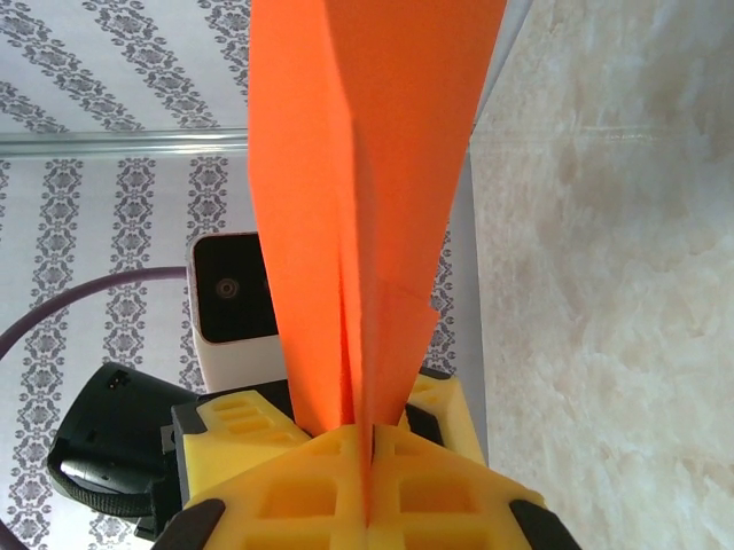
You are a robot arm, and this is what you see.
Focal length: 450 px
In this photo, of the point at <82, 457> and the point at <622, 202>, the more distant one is the point at <622, 202>.
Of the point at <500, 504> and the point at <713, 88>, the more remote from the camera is the point at <713, 88>.
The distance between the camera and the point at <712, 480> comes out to 9.3 inches.
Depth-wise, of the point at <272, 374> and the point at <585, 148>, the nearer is the point at <272, 374>.
